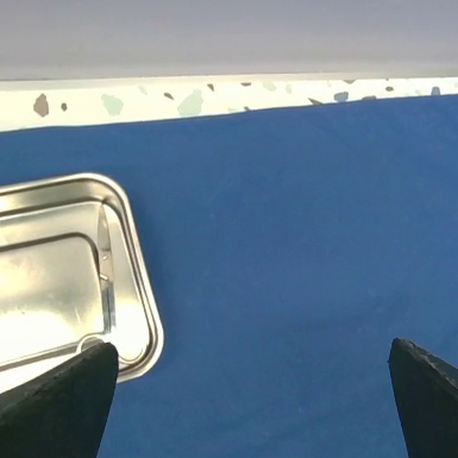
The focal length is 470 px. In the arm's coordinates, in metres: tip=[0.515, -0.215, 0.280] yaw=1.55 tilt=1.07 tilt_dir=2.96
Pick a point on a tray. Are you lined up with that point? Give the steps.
Tray: at (6, 278)
Going straight down, the gripper lands at: (182, 358)
Error right in the picture ≈ -0.140 m
Error up in the picture ≈ 0.060 m
Picture right, in the arm's axes = (cos(yaw), sin(yaw)) = (cos(1.55), sin(1.55)) = (0.021, 1.000)
Picture up, in the arm's axes = (-sin(yaw), cos(yaw)) = (-1.000, 0.021)
Move = error right · picture right + error up · picture up = -0.140 · (0.021, 1.000) + 0.060 · (-1.000, 0.021) = (-0.063, -0.139) m
Target = tip + move = (0.515, -0.215) + (-0.063, -0.139) = (0.452, -0.354) m
Length of the move = √((-0.063)² + (-0.139)²) = 0.153 m
Lined up (within 0.02 m)? 0.153 ≥ 0.02, so no
